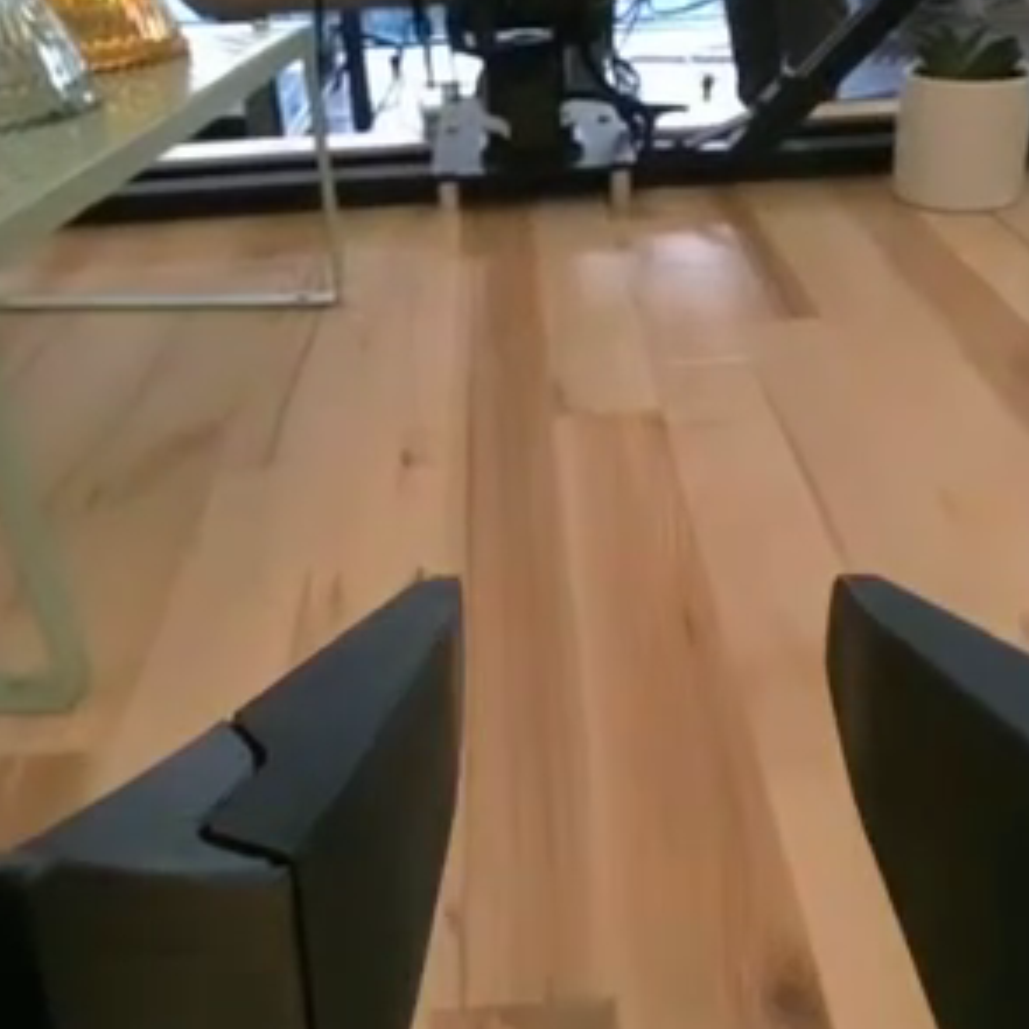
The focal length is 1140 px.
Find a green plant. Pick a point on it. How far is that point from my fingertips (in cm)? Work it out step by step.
Where the fingertips would meet: at (655, 637), depth ~ 11.0 cm
Green plant: at (967, 54), depth ~ 66.3 cm
Ahead = object depth - fingertip depth = 66.3 - 11.0 = 55.3 cm
Right of the fingertips ~ 23.5 cm
Down from the fingertips ~ -24.5 cm
Distance = sqrt(ahead**2 + right**2 + down**2) = sqrt(55.3**2 + 23.5**2 + (-24.5)**2) = 64.9 cm
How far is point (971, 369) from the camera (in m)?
0.502
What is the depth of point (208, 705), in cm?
33.7
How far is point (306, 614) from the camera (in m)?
0.372
